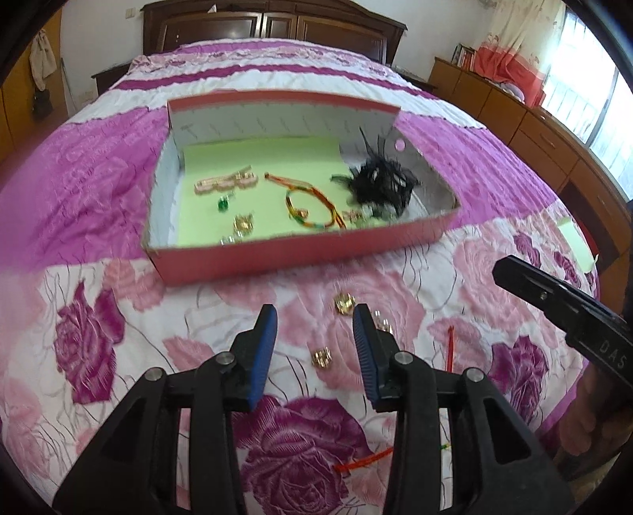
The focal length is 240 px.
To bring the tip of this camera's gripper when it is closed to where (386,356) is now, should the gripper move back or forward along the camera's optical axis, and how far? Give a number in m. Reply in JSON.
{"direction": "back", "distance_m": 0.051}

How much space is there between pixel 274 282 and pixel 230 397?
0.12 m

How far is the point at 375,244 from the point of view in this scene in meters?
0.19

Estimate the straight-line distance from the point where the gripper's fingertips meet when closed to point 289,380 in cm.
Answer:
4.7

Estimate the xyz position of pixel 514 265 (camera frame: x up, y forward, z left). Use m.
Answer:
(-0.007, 0.106, -0.119)

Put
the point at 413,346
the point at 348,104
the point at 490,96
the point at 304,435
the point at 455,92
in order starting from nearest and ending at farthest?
1. the point at 304,435
2. the point at 413,346
3. the point at 348,104
4. the point at 490,96
5. the point at 455,92

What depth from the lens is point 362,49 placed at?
1.37 m

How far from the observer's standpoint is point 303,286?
0.590 ft

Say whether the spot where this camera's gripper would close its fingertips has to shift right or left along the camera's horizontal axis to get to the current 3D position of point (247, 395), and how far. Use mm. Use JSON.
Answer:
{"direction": "left", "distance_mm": 20}

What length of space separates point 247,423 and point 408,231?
0.18m

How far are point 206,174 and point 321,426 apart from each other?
0.25 meters

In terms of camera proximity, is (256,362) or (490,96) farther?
(490,96)

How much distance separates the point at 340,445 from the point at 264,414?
50 millimetres

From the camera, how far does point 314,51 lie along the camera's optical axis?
39.21 inches

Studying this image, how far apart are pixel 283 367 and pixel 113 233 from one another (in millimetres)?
196

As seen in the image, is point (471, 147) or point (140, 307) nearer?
point (140, 307)

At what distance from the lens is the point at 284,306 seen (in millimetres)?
167

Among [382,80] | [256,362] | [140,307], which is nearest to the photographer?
[256,362]

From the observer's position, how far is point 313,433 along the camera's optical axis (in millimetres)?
117

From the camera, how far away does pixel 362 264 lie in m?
0.20

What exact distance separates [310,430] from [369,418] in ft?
0.13

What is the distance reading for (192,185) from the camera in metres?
0.23

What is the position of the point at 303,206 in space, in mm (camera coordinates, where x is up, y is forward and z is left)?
(45, 230, 9)

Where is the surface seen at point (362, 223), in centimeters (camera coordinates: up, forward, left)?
(2.8, 23.1, -4.8)

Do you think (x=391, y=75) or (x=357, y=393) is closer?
(x=357, y=393)

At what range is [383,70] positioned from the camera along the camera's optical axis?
1.12m

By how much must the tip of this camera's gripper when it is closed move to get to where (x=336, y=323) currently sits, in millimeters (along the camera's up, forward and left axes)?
(-15, 36, -17)
